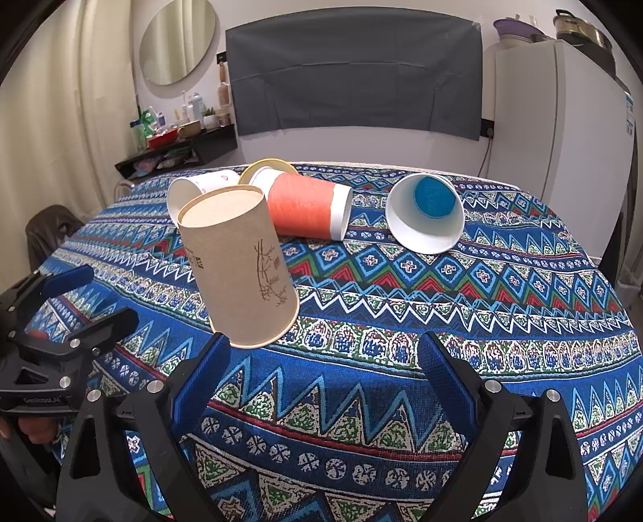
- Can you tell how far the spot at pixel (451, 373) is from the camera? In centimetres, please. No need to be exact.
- roughly 8 centimetres
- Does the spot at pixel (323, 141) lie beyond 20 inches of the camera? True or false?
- true
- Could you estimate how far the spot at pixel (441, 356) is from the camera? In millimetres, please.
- roughly 86 millimetres
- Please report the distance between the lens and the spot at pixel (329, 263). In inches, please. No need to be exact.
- roughly 9 inches
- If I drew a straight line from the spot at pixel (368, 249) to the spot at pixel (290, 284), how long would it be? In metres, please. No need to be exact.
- roughly 0.10 metres
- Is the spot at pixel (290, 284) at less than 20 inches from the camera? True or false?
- true
